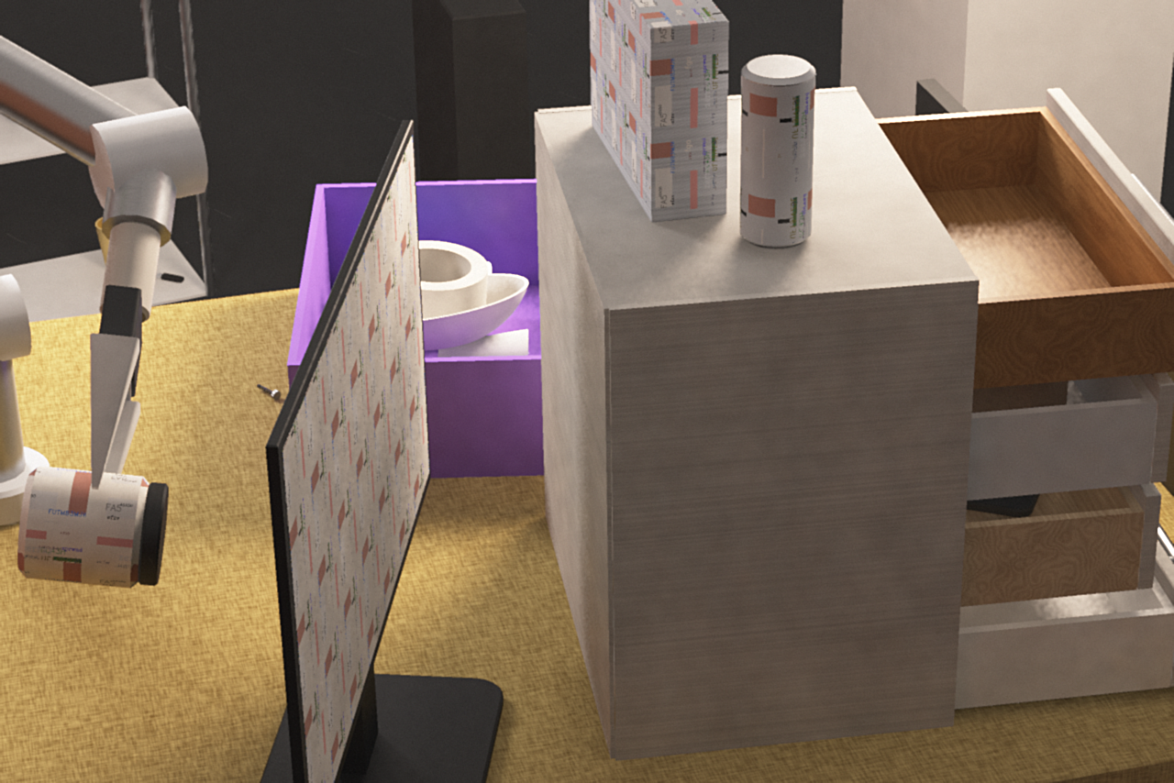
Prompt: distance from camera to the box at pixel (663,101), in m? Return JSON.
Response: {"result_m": 1.97}

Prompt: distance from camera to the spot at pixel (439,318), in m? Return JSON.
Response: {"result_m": 2.48}

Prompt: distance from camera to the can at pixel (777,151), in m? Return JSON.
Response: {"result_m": 1.93}

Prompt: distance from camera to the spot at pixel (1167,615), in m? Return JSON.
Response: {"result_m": 2.10}

